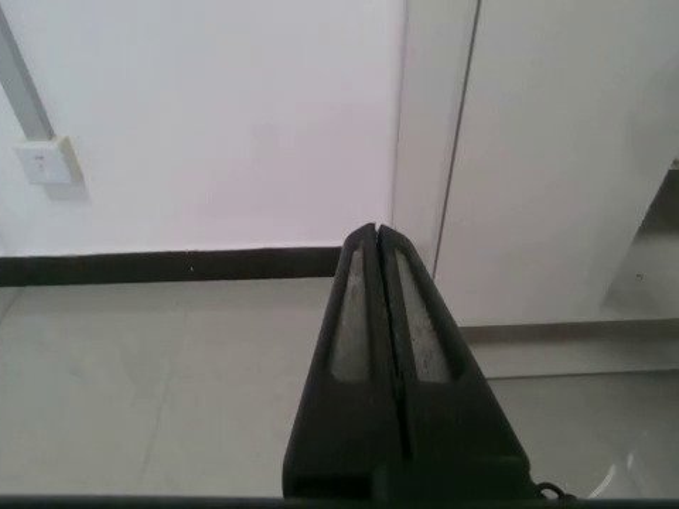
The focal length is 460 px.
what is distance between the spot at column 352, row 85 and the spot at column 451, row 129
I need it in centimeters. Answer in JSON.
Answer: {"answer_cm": 30.6}
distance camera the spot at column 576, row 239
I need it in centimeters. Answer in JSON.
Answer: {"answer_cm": 59.6}
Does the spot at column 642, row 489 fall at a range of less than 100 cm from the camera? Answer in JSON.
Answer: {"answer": true}
